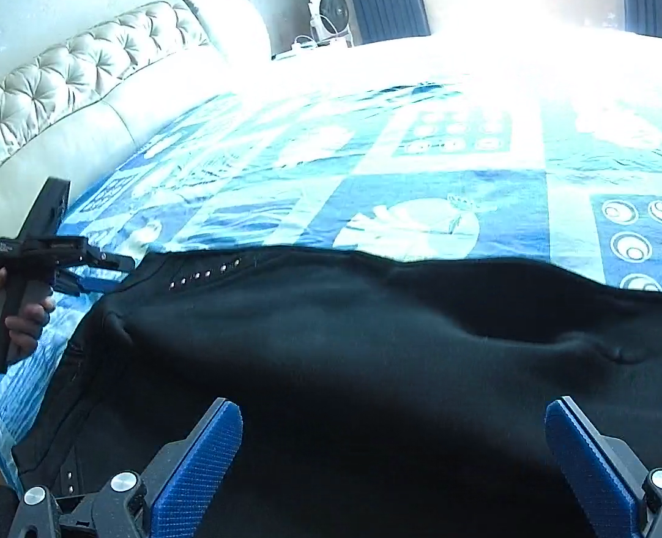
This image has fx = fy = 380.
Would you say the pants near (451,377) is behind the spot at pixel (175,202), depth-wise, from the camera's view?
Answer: no
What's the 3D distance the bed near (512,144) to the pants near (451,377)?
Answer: approximately 33.0 cm
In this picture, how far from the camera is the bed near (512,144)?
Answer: approximately 37.9 cm
